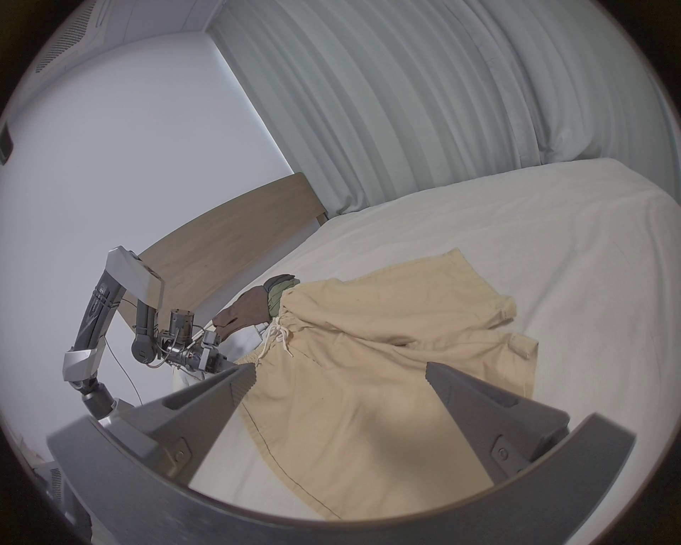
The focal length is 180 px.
depth of the spot at pixel (220, 254)
I need it in mm. Roughly is fine. 922
the depth at the spot at pixel (393, 131) (mm)? Roughly is fine. 890
Check if the spot at pixel (363, 348) is closer to camera than the spot at pixel (399, 238). Yes.
At what distance from the camera does the spot at pixel (488, 191) appear (mm)? Roughly is fine. 567
